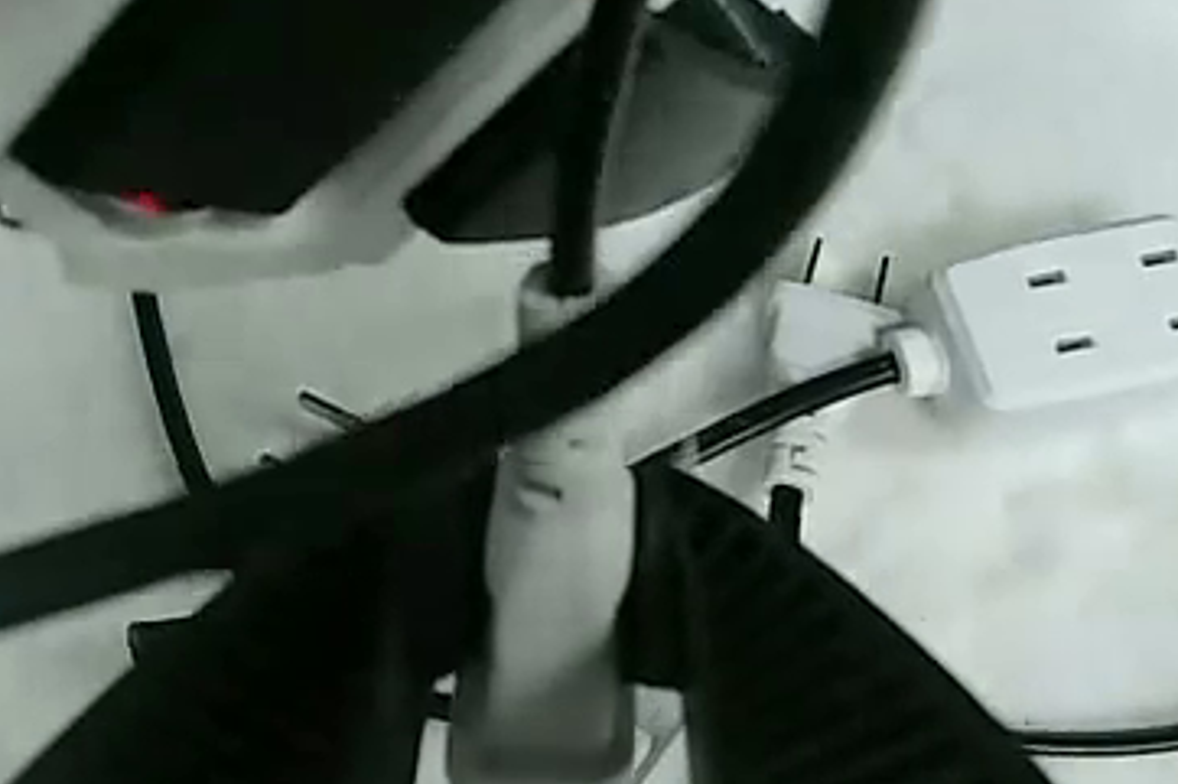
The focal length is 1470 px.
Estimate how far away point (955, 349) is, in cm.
25.5
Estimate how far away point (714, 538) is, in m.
0.123
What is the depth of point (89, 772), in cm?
9.2
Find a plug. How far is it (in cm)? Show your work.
Location: (1082, 317)
Edges: (1058, 238), (1094, 400)
Span in the image = √((1094 − 1058)² + (400 − 238)²) = 166 px
Real span ≈ 3.0 cm
Distance from the camera = focal length × real span / span in the image = 1470 × 3.0 / 166 = 26.6 cm
